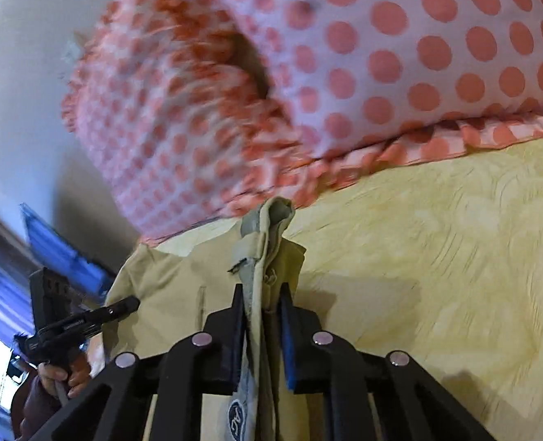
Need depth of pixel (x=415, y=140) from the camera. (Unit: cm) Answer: 20.1 centimetres.
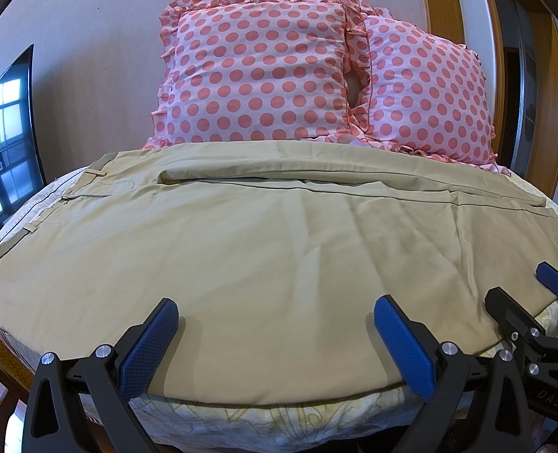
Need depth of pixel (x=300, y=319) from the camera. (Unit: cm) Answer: 10.9 centimetres.
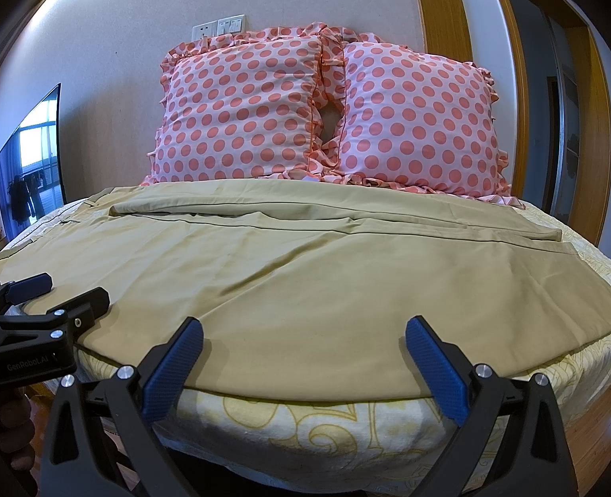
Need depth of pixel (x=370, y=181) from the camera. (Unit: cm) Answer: 45.5 centimetres.
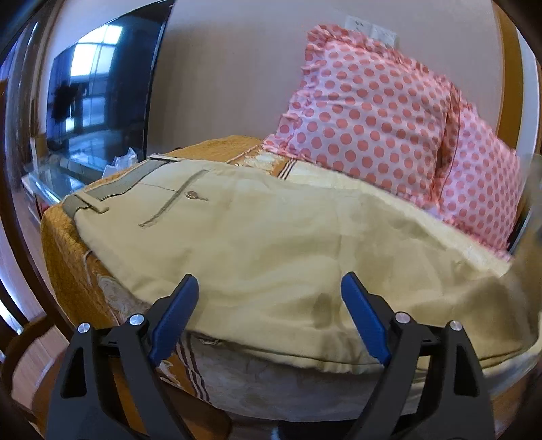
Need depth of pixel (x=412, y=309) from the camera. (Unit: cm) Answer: 14.6 centimetres.
